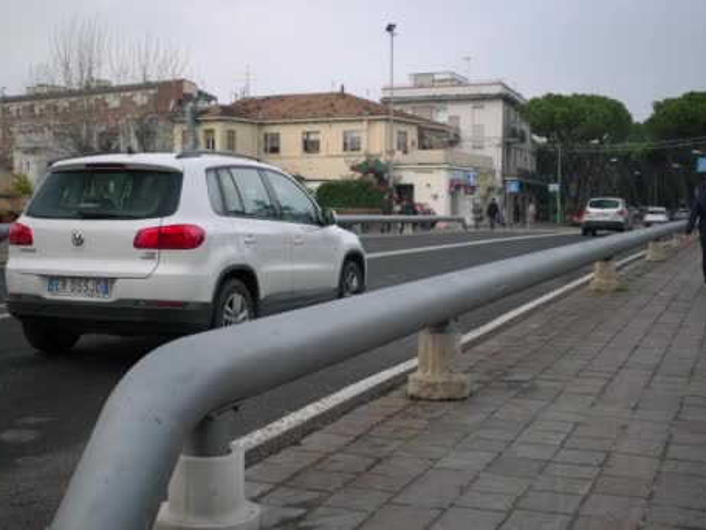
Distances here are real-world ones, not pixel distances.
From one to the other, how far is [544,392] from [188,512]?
383cm

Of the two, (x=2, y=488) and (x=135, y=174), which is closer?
(x=2, y=488)

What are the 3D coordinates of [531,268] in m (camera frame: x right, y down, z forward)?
(1.57, 0.03, 8.64)

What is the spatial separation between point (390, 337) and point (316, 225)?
4.23 metres

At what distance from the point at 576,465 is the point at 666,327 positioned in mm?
5784

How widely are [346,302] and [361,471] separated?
825 mm

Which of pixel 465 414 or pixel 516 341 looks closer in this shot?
pixel 465 414

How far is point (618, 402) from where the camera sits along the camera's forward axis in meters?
6.45

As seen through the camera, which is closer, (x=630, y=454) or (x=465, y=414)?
(x=630, y=454)

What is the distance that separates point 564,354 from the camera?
843cm

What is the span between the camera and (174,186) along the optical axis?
7.66 meters

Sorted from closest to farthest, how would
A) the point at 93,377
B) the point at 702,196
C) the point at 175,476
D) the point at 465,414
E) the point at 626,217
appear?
the point at 175,476 → the point at 465,414 → the point at 93,377 → the point at 702,196 → the point at 626,217

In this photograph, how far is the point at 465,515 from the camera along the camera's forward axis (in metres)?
4.15

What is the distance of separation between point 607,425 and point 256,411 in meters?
2.18

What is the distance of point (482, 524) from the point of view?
13.2ft

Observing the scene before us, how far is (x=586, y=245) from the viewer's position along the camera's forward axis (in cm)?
1169

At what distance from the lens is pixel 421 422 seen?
5815mm

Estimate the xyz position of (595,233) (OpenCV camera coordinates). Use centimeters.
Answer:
(1025, -134, 4169)

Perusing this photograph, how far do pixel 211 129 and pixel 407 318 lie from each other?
59916 millimetres

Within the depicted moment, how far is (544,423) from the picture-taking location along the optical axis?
5817 millimetres

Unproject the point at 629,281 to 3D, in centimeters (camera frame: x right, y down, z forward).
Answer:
(454, 27, 1617)

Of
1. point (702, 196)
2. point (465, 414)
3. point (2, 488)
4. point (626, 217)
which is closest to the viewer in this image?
point (2, 488)

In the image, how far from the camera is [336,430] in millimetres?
5649
